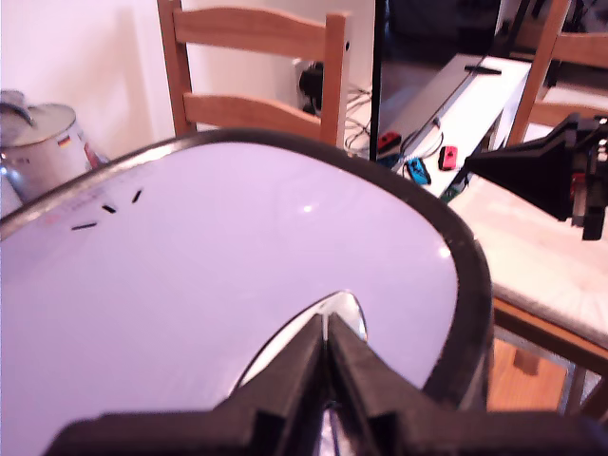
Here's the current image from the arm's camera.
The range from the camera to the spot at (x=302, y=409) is 8.8 cm.
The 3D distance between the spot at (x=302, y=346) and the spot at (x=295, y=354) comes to 0.5 cm.
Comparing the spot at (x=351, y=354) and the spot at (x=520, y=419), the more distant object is the spot at (x=351, y=354).
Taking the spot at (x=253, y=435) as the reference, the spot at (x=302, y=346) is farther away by 5.2 cm.
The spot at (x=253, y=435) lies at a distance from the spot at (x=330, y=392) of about 7.0 cm.
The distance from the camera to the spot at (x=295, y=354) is 10.2 cm.
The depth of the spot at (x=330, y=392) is 12.0 cm.
